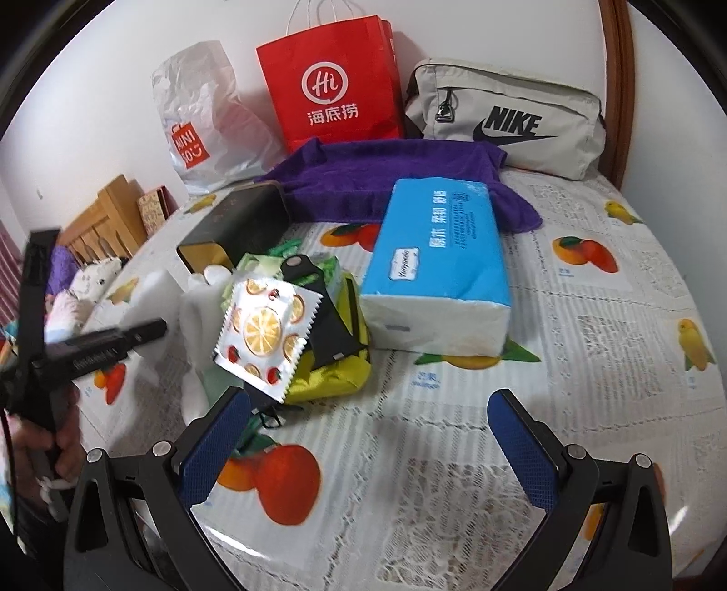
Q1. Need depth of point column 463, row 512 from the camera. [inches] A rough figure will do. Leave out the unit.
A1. 4

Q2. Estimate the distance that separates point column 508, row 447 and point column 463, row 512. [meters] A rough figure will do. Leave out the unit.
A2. 0.07

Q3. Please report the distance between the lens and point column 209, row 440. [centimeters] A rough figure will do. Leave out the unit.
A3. 7

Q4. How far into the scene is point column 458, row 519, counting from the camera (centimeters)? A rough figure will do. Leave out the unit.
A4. 11

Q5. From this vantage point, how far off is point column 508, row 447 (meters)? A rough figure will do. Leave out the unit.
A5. 0.08

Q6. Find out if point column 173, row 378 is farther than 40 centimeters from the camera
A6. nope

